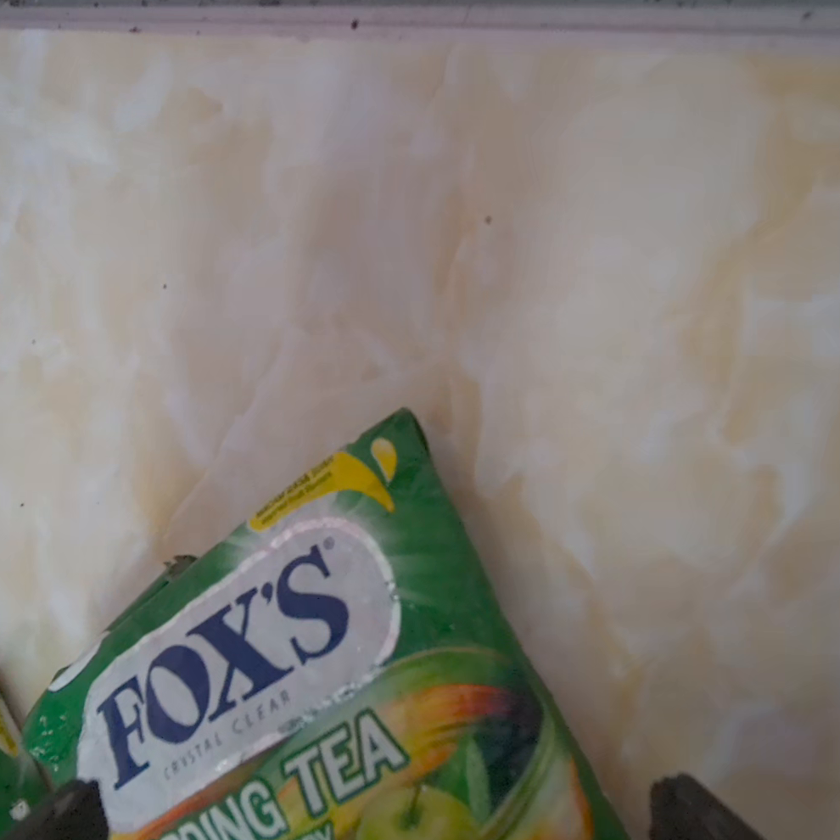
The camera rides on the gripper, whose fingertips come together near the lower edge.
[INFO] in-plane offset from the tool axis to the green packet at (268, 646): Left: 2.1cm, up: 0.5cm
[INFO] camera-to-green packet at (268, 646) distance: 12.1cm
